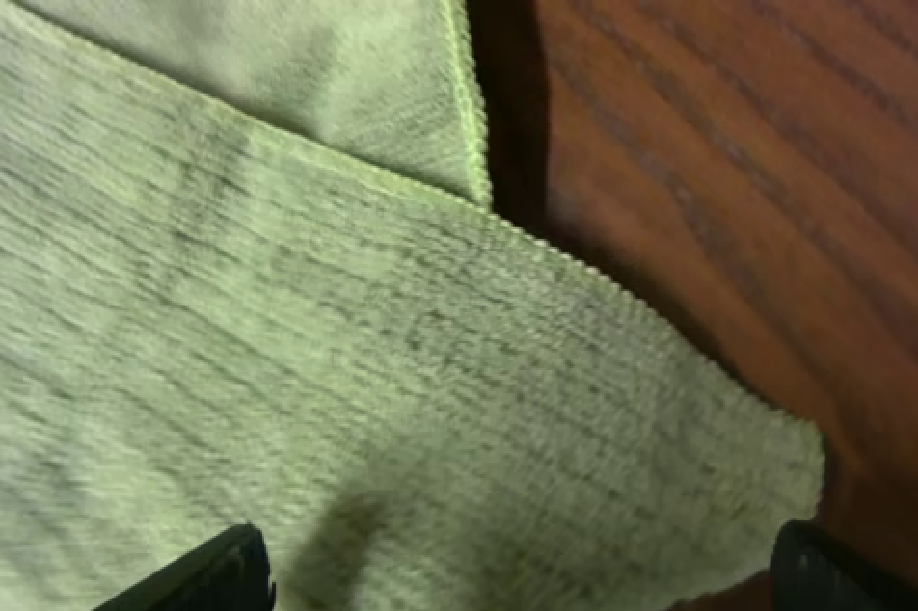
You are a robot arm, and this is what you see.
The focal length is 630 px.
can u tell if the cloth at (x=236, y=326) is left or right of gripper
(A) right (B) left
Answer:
(B) left
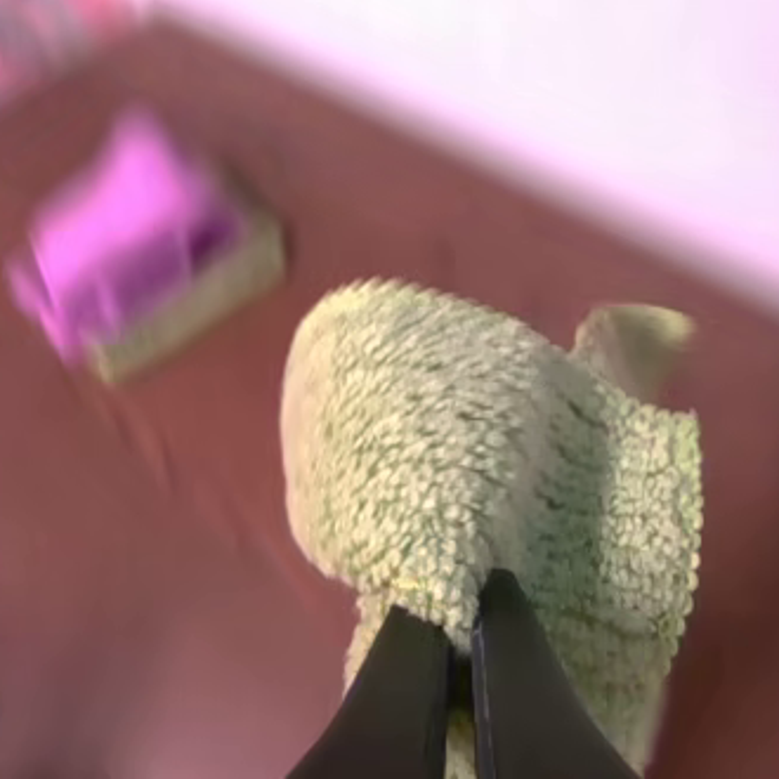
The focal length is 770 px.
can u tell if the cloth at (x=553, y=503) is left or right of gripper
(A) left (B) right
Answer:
(B) right
